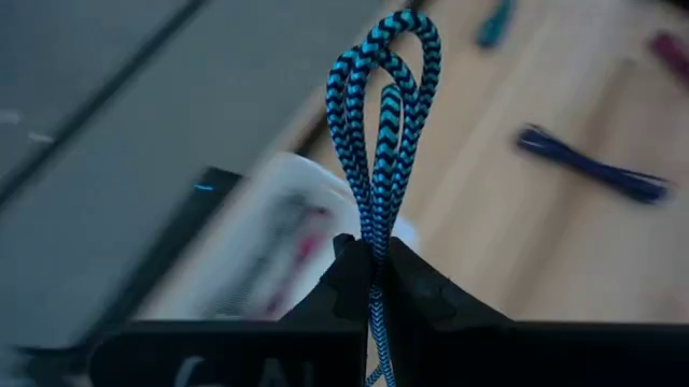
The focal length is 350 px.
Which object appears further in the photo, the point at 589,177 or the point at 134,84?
the point at 134,84

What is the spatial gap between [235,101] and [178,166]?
324 mm

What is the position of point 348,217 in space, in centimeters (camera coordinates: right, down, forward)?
(0.1, 2.0, 33.5)

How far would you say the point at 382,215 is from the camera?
0.09 meters

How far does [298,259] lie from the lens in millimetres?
343

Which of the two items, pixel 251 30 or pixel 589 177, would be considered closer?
pixel 589 177

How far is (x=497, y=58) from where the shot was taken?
1.394ft

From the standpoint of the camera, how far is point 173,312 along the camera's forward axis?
26.8 centimetres

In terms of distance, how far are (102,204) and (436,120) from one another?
4.144 ft

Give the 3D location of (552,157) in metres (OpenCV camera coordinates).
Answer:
(0.231, -0.045, 0.389)

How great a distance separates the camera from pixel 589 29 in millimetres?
440

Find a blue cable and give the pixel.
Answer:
(382, 129)

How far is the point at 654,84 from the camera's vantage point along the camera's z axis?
42.0 cm

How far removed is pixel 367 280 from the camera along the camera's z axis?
78mm

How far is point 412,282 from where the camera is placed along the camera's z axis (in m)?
0.07

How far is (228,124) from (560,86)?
3.771ft

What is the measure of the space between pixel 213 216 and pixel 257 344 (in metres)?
0.36

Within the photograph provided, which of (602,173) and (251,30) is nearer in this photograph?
(602,173)
